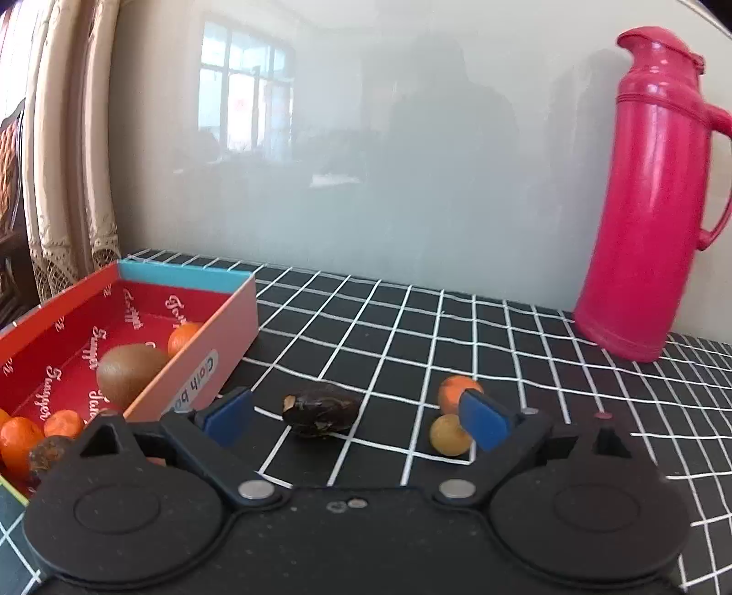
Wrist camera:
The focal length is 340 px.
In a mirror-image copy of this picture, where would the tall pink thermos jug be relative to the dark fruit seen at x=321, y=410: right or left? left
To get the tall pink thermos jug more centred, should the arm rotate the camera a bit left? no
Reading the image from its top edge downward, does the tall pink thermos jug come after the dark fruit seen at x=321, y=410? no
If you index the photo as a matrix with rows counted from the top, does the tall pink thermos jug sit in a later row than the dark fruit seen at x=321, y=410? no
